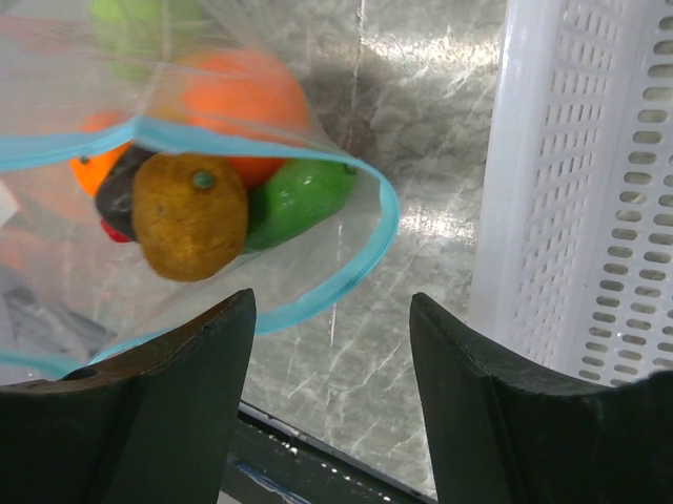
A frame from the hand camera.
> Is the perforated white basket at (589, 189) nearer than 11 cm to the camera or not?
Nope.
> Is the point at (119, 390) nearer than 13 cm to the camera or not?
Yep.
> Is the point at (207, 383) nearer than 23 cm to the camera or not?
Yep.
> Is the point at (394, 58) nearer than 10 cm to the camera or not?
Nope.
